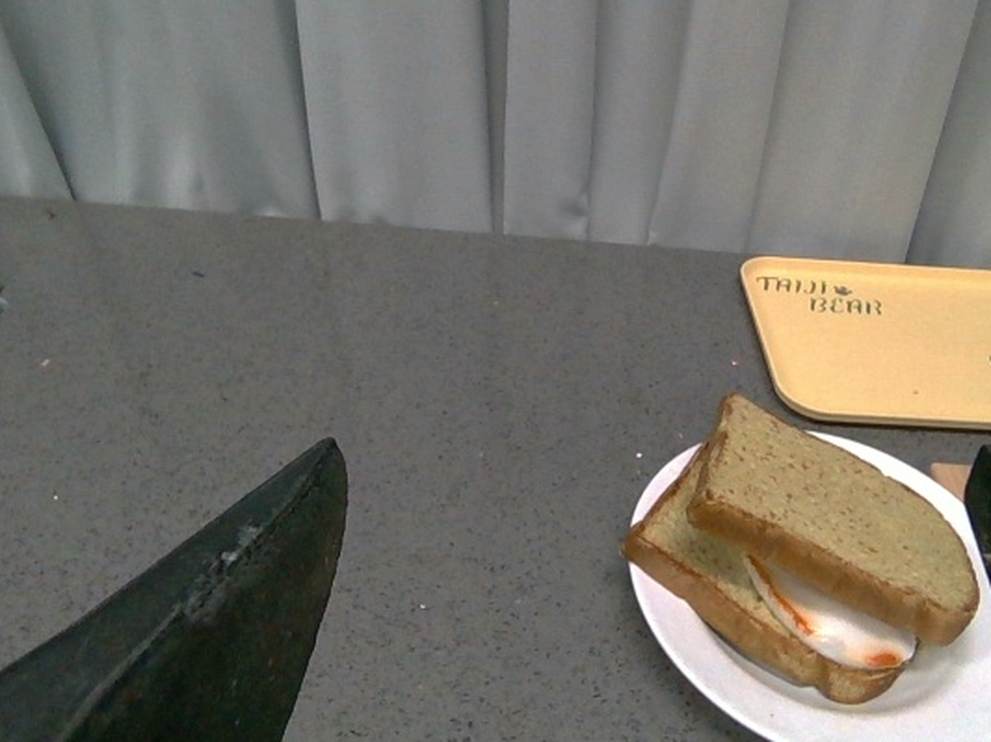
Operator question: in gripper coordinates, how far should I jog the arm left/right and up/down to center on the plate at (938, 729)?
Go 0.144 m right and 0.238 m down.

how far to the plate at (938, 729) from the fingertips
My estimate: 0.300 m.

